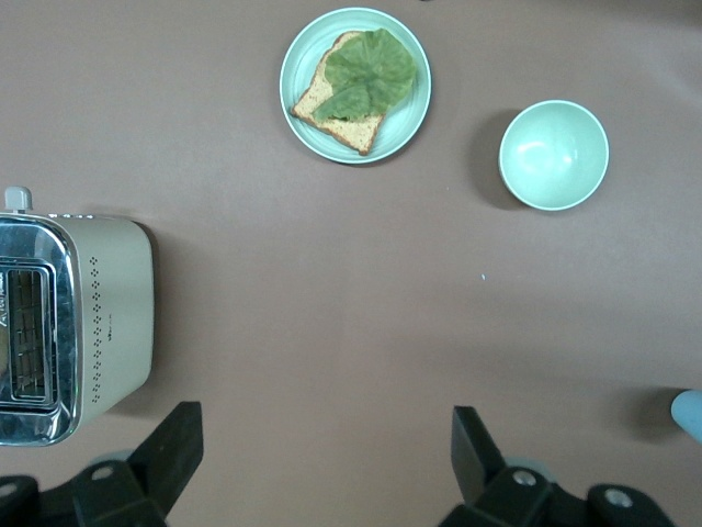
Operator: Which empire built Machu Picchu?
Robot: The Inca Empire
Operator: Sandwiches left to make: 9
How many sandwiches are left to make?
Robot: There are 9 sandwiches left to make.
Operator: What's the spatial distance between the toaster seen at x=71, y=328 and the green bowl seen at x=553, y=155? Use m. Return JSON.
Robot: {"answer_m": 0.617}
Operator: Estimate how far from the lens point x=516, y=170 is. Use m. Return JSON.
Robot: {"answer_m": 0.569}
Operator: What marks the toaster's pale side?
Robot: It has a band of small dark dots running along it.
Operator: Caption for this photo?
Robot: A toaster, an empty bowl and a plate of bread topped with a green leaf sit on a plain surface.
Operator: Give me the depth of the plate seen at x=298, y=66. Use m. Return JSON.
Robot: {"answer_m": 0.569}
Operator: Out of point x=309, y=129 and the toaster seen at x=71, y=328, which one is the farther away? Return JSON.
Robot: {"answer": "point x=309, y=129"}
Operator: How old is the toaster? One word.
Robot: Unknown
